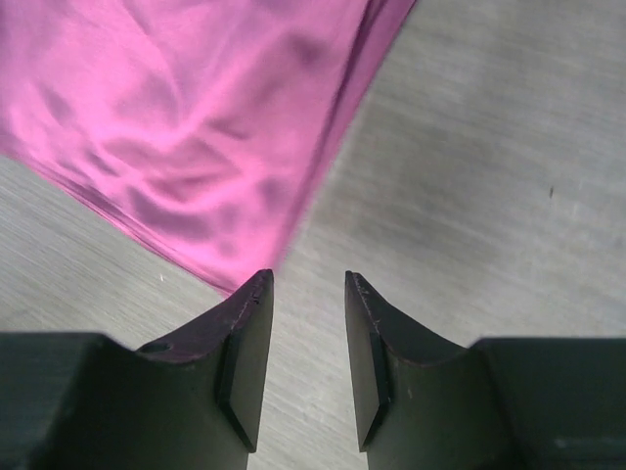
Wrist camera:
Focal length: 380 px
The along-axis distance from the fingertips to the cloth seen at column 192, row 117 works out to 7.7 cm.
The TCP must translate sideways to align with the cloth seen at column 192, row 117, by 5.6 cm to the left.
